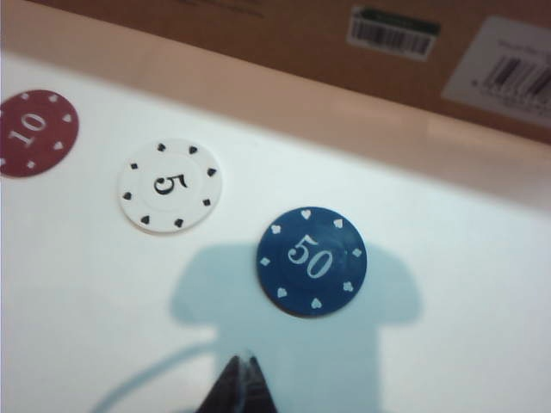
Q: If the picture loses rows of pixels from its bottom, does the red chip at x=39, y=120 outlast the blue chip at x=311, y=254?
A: Yes
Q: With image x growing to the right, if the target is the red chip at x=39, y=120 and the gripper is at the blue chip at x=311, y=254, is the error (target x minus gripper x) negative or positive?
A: Negative
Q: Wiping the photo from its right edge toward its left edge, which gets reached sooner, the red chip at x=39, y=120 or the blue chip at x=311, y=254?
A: The blue chip
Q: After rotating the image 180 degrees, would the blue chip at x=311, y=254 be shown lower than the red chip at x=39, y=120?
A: No
